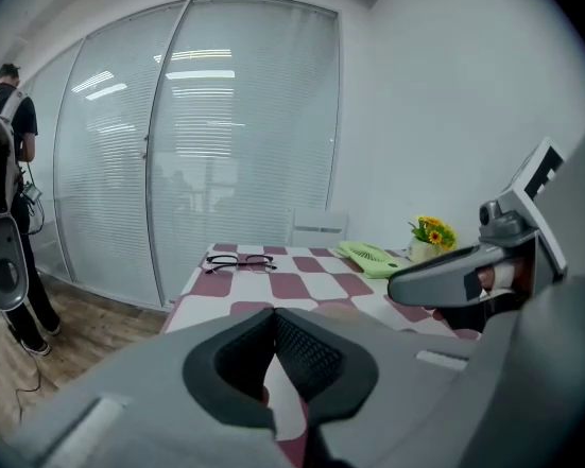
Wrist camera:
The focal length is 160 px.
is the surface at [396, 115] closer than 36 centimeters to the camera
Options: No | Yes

No

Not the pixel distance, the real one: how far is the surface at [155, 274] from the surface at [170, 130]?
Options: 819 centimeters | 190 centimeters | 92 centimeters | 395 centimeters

92 centimeters

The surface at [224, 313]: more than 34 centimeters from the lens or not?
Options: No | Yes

No

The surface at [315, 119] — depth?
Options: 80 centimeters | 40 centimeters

80 centimeters

